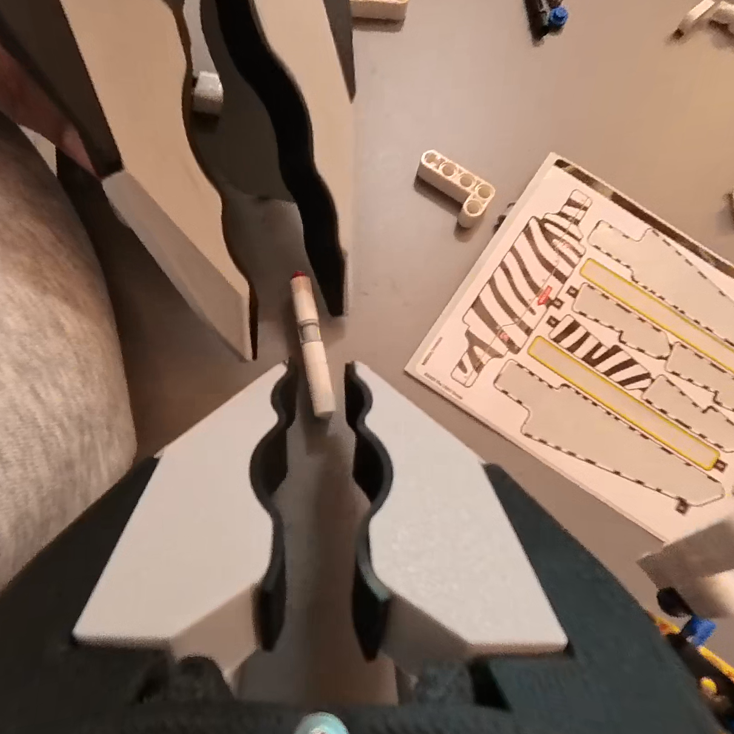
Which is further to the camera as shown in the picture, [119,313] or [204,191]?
[119,313]

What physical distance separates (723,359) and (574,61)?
13.6 centimetres

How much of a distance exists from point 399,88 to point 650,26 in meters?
0.111

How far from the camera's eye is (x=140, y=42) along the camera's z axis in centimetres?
11.4

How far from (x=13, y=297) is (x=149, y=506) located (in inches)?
3.07

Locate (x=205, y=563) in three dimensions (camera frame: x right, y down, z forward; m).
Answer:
(-0.025, 0.030, 0.069)

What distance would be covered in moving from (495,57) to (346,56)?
3.85 inches

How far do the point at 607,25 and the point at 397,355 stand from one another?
0.568 ft

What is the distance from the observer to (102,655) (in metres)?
0.056

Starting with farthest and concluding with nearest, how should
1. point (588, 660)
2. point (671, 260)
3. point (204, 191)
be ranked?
1. point (671, 260)
2. point (204, 191)
3. point (588, 660)

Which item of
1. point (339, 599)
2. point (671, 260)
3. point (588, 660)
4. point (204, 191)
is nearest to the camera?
point (588, 660)

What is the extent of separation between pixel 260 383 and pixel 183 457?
0.098ft

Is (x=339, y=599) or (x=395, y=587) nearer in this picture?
(x=395, y=587)

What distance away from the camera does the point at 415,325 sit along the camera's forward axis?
0.186m

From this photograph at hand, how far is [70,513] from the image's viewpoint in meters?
0.105

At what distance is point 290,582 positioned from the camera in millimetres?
155

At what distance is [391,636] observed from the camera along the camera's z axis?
70 millimetres

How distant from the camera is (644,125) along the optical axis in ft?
0.720

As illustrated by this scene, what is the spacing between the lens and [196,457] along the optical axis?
0.090m

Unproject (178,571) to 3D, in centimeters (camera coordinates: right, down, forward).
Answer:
(-2.8, 3.1, 6.7)

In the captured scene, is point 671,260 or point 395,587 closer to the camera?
point 395,587

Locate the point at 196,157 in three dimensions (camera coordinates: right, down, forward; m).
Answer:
(-0.045, -0.052, 0.125)

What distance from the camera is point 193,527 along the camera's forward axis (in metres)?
0.075
